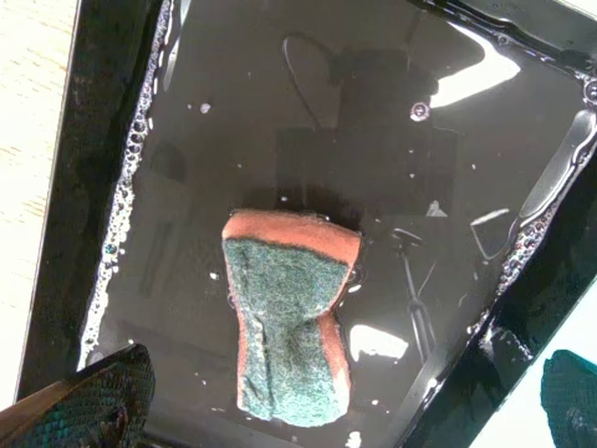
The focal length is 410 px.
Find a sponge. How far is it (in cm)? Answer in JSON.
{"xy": [291, 316], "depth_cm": 16.5}
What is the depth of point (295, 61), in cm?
15.2
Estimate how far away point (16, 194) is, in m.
0.185
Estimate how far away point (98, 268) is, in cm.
18.4
